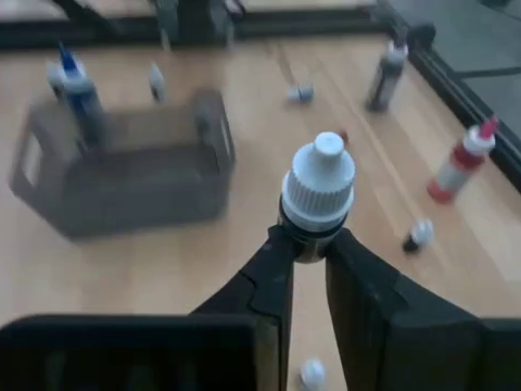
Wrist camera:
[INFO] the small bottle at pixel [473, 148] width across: 3.3 cm
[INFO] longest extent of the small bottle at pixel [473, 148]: 11.0 cm
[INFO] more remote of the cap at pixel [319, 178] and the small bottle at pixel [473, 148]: The small bottle
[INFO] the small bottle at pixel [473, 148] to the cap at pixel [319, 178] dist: 35.4 cm
